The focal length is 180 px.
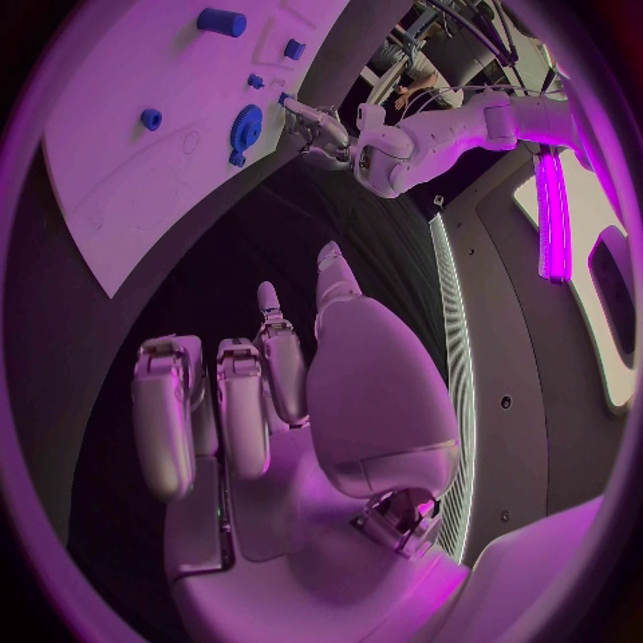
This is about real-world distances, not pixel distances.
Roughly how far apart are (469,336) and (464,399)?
1.638ft

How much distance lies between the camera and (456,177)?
1.985 m

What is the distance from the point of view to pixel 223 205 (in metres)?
0.316

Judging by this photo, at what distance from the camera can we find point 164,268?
232mm

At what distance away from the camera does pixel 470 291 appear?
146.9cm

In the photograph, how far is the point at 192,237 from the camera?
27.2 cm

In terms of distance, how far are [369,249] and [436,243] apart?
1.844 meters

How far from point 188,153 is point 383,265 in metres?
1.221

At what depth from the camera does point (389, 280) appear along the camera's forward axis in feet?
3.848

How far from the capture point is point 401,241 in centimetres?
150.5

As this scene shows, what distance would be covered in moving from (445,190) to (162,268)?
11.344 ft

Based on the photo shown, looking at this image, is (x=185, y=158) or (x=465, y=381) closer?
(x=185, y=158)

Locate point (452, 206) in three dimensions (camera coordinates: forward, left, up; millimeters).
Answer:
(2186, -2169, 1473)

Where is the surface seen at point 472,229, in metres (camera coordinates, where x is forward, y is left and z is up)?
(1.686, -1.990, 0.944)

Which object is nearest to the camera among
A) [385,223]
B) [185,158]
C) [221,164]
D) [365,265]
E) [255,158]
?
[185,158]

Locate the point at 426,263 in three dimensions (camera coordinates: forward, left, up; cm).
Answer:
(177.2, -123.9, 52.9)

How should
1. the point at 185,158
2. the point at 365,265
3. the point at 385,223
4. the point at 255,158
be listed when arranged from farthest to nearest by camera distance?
1. the point at 385,223
2. the point at 365,265
3. the point at 255,158
4. the point at 185,158

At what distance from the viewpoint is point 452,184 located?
2081 mm

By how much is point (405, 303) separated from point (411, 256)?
58.7cm

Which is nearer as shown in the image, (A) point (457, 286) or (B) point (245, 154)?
(B) point (245, 154)

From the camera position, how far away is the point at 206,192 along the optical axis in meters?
0.223

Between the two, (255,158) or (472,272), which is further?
(472,272)

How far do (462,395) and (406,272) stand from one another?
956 millimetres
